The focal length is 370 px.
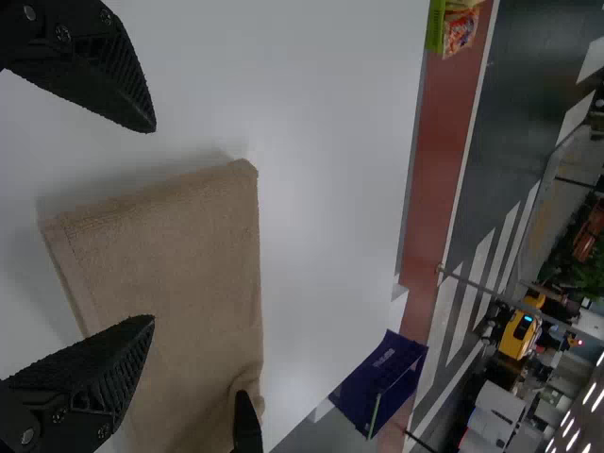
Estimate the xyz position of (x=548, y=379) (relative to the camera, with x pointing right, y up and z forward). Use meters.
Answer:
(6.535, -4.153, 9.684)

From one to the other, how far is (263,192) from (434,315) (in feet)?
13.623

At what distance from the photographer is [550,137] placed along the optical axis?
17.239ft

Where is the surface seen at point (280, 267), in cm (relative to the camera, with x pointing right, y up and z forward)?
(-2.6, -5.7, 47.7)

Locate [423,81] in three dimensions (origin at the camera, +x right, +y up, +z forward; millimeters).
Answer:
(716, 830, 2165)

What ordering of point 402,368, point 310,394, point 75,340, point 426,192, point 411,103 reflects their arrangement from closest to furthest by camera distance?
point 75,340
point 411,103
point 310,394
point 402,368
point 426,192

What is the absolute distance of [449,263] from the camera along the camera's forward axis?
383.5cm

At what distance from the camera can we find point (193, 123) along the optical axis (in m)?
0.322

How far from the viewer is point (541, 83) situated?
400.1 cm

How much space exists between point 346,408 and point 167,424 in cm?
196.7

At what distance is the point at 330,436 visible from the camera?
3138mm

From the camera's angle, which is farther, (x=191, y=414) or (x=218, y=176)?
(x=191, y=414)

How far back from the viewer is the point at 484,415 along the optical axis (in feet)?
24.645

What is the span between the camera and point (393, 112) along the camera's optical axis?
0.537 meters

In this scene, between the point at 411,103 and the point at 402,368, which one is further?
the point at 402,368

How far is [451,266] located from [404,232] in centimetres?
152.1

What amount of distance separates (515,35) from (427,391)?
4501mm

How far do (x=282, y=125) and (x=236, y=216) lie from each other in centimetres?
11.7

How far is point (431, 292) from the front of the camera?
12.230ft

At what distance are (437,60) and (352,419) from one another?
2153 mm

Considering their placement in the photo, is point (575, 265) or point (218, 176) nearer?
point (218, 176)

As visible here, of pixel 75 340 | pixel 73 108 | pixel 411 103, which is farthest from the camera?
pixel 411 103

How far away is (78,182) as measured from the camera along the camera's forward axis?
272 mm
